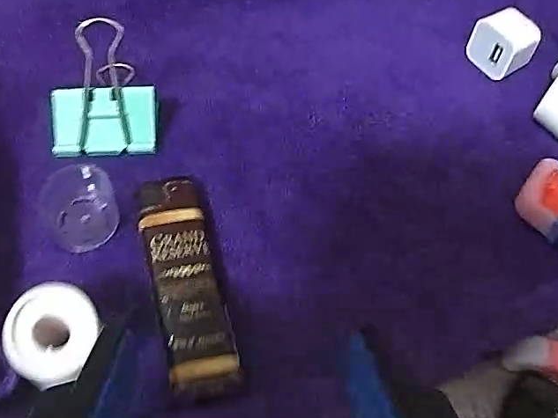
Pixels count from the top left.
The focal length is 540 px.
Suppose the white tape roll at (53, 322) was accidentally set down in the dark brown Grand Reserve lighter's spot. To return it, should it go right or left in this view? left
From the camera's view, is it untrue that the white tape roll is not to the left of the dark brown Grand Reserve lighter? yes
